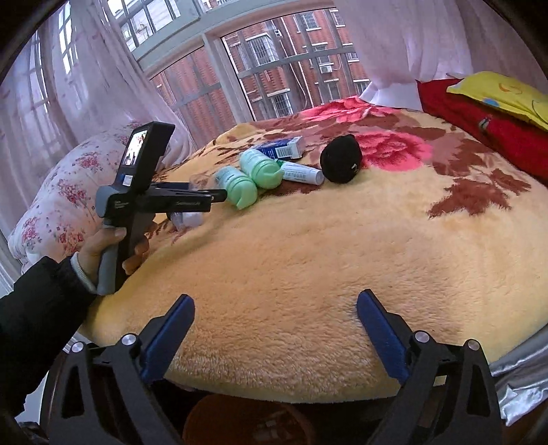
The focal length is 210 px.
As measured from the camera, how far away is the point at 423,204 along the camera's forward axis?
16.6cm

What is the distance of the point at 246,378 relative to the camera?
0.11 metres

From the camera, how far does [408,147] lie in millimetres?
285

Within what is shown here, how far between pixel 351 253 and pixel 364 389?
0.09 metres

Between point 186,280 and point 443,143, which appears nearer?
point 186,280

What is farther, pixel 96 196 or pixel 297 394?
pixel 96 196

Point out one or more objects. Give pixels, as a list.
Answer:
- orange bin (247, 424)

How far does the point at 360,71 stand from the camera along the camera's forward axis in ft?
1.78

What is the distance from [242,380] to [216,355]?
0.077 feet

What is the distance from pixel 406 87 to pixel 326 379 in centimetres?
66.1

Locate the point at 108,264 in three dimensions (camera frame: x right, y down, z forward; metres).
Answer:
(-0.200, 0.032, 0.192)

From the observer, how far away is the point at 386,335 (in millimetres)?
76

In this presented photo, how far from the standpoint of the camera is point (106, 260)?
18.8 cm

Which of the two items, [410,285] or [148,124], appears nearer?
[410,285]

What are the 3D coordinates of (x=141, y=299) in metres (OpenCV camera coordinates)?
(-0.134, 0.062, 0.173)

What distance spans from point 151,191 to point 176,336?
17.0cm

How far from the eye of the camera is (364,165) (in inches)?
11.21

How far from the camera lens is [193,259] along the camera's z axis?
0.666 feet
